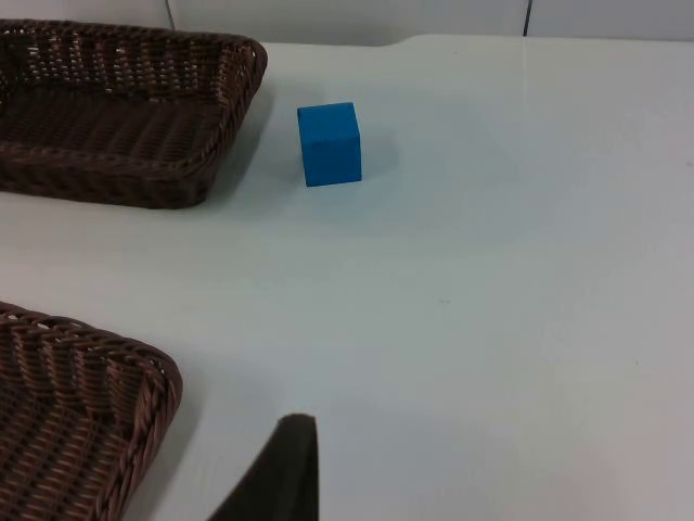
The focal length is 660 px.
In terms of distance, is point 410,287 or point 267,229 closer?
point 410,287

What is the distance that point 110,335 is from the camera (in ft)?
1.333

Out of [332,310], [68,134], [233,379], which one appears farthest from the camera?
[68,134]

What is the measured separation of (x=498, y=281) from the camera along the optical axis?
502 mm

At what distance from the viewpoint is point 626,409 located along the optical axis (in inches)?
16.89

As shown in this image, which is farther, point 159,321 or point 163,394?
point 159,321

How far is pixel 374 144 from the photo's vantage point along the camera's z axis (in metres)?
0.616

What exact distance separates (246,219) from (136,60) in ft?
0.693

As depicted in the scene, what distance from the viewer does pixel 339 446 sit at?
0.420m

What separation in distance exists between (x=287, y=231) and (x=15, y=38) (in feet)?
1.143

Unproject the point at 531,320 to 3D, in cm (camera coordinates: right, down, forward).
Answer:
(13.4, 3.0, 47.8)

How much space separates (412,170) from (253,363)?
0.236m

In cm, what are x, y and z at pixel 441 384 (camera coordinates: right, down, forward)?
(6.5, 7.1, 44.6)

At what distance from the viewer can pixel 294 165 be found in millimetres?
601

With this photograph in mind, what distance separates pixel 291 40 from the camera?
76.4 centimetres

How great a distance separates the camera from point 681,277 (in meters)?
0.498

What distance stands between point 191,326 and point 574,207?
32.3 cm

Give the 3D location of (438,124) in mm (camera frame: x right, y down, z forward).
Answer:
(88, -148, 631)

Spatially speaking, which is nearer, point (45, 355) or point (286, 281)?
point (45, 355)

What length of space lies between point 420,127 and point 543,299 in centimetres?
22.5

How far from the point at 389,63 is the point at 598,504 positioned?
1.594ft

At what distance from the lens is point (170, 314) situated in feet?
1.626

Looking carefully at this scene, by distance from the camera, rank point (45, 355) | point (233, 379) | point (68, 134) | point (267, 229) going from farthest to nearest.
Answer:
point (68, 134) → point (267, 229) → point (233, 379) → point (45, 355)
